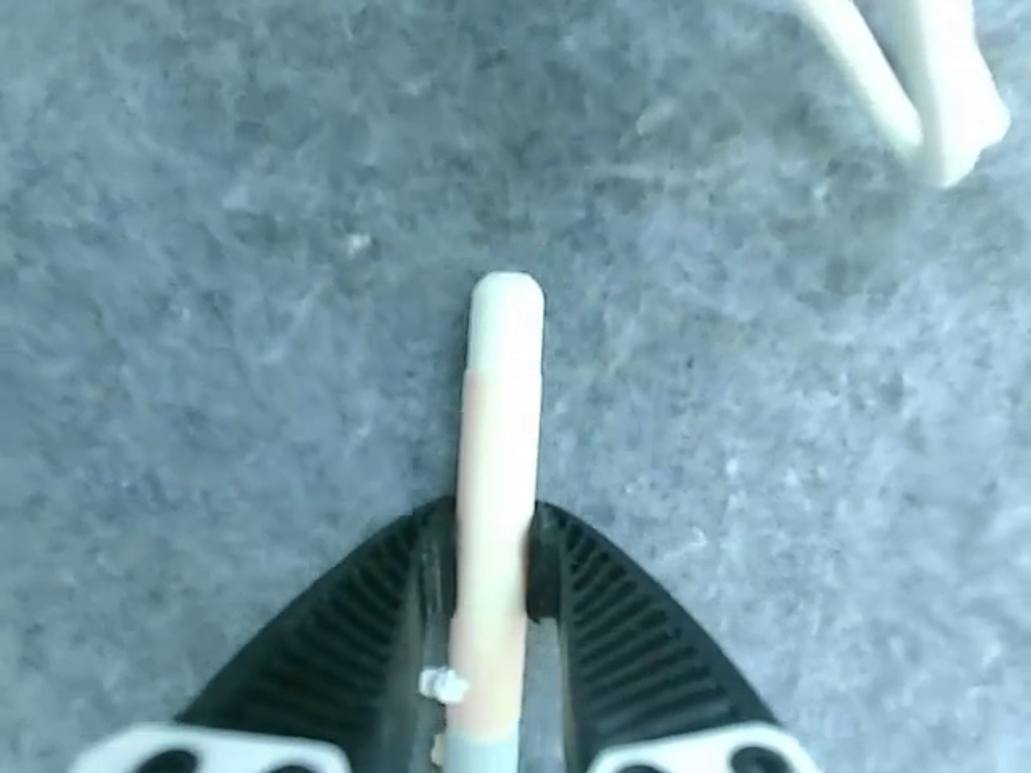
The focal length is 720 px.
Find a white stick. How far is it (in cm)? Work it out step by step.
Position in the image: (506, 318)
Edges: (458, 521), (527, 525)
Apparent size = sqrt((527 - 458)**2 + (525 - 521)**2) = 69 px
Actual size ~ 1.1 cm
Depth = focal length * actual size / apparent size = 720 * 1.1 / 69 = 11.5 cm
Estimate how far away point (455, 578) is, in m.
0.12
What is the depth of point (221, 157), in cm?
10.8
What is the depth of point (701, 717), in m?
0.08
